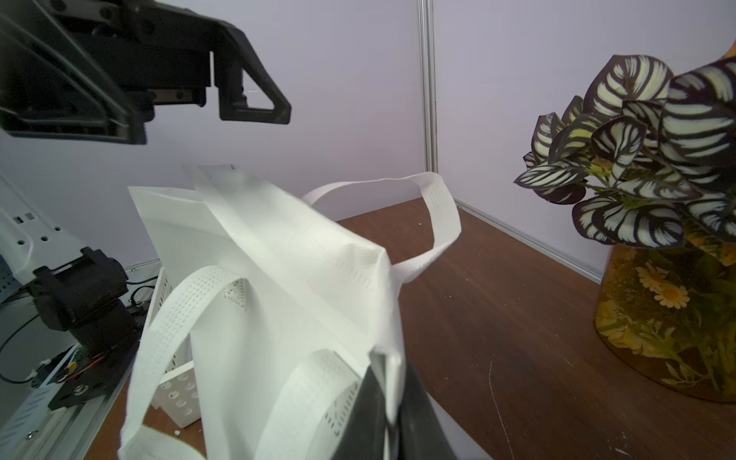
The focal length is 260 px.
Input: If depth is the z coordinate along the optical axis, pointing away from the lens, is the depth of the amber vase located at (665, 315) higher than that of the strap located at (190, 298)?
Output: yes
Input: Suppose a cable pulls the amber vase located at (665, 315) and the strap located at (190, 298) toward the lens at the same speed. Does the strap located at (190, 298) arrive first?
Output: yes
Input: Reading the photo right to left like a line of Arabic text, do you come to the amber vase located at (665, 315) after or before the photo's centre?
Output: before
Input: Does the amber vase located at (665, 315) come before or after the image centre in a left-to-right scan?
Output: after
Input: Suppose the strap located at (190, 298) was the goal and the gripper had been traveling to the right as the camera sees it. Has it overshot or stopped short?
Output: overshot
